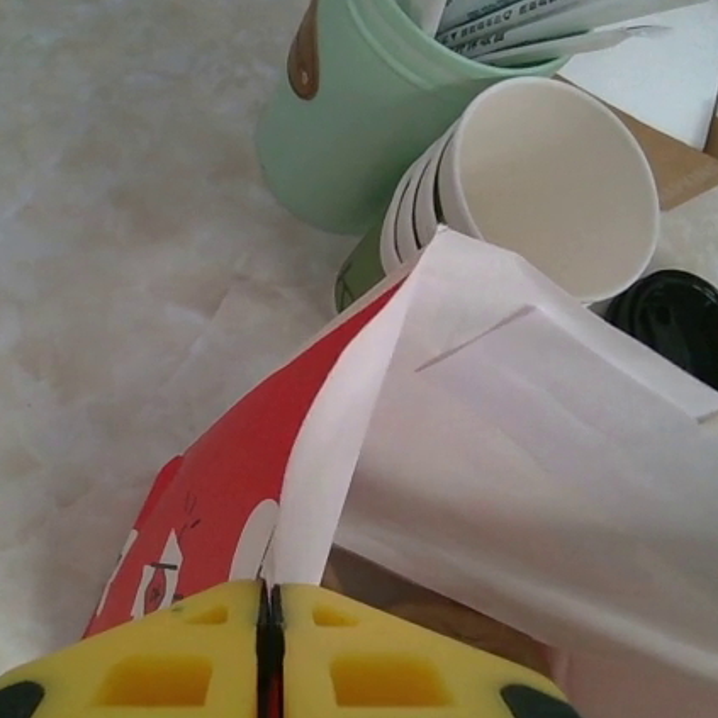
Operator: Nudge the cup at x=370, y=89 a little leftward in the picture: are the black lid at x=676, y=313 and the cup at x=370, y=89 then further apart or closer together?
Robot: Further apart.
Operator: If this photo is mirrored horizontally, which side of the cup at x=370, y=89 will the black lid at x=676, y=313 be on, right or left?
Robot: Left.
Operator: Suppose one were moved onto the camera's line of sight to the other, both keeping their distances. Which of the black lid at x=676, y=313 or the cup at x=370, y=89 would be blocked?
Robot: The black lid.
